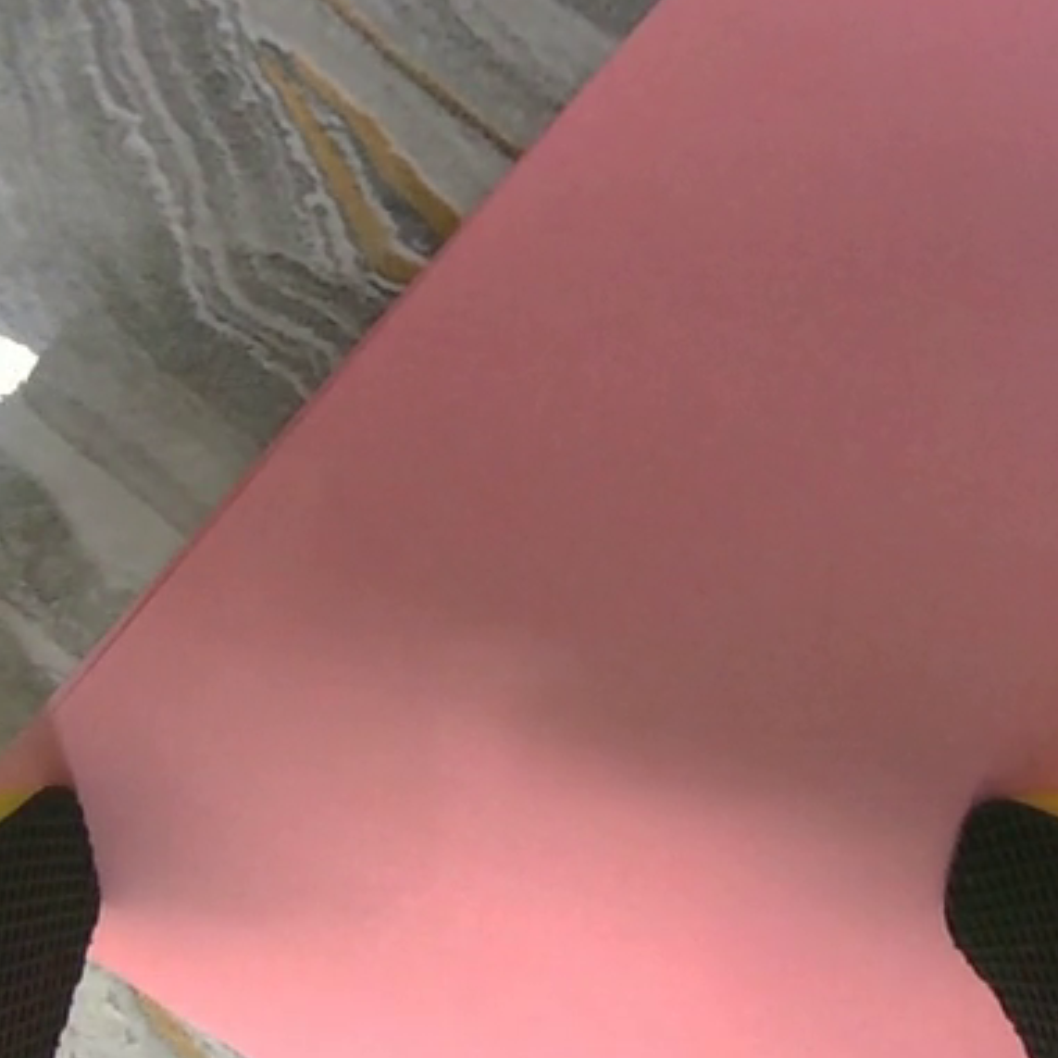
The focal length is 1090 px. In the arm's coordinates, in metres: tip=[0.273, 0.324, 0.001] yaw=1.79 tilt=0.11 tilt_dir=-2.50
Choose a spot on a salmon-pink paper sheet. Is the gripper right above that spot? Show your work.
Salmon-pink paper sheet: at (895, 429)
Where the gripper would land: (543, 828)
Gap right in the picture ≈ 0.024 m
Gap up in the picture ≈ 0.040 m
Picture right, in the arm's axes = (cos(yaw), sin(yaw)) = (cos(1.79), sin(1.79)) = (-0.217, 0.976)
Picture up, in the arm's axes = (-sin(yaw), cos(yaw)) = (-0.976, -0.217)
Move = gap right × picture right + gap up × picture up = 0.024 × (-0.217, 0.976) + 0.040 × (-0.976, -0.217) = (-0.044, 0.015) m
Goal = tip + move = (0.273, 0.324) + (-0.044, 0.015) = (0.229, 0.339) m
Distance to move = √((-0.044)² + 0.015²) = 0.046 m
Lined up (within 0.02 m)? 0.046 ≥ 0.02, so no
